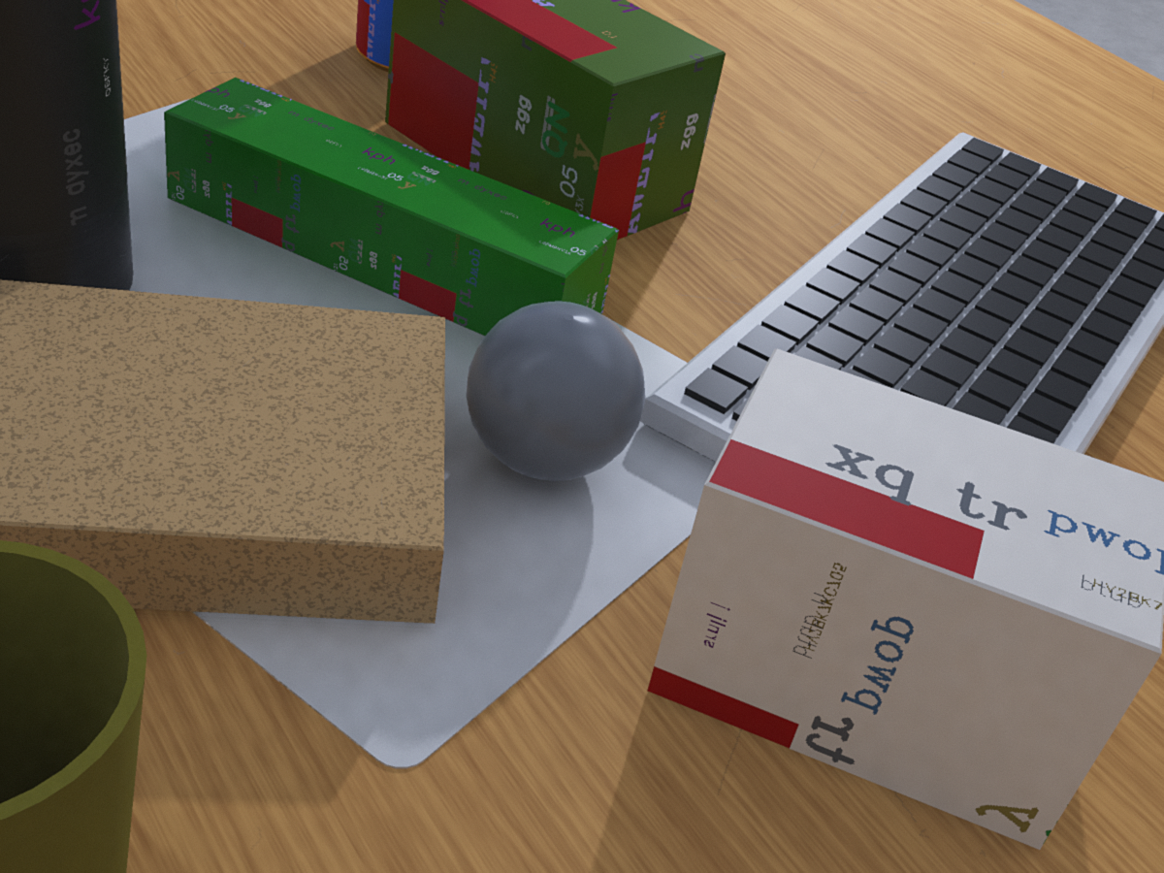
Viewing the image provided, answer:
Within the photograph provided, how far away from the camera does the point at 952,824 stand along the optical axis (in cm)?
36.1

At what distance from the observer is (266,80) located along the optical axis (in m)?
0.632

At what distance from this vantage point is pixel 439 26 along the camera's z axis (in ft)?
1.859

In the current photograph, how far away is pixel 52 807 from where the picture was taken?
0.222 m

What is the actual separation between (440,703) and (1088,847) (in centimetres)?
17.6

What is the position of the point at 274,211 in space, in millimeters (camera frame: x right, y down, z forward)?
(-116, -85, 515)

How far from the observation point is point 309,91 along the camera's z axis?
24.83 inches

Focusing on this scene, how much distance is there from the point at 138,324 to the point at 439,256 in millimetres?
113

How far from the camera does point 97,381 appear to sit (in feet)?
1.309

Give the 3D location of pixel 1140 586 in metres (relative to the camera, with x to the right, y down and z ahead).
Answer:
(0.133, 0.036, 0.326)

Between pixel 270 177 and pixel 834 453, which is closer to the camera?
pixel 834 453

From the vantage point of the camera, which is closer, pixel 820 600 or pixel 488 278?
pixel 820 600

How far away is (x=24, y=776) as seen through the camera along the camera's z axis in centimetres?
29.0

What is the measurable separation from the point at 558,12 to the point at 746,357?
175mm

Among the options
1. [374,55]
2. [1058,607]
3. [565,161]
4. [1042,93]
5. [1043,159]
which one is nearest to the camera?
[1058,607]

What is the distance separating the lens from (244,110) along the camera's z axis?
0.524m

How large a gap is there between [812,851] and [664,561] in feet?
0.347
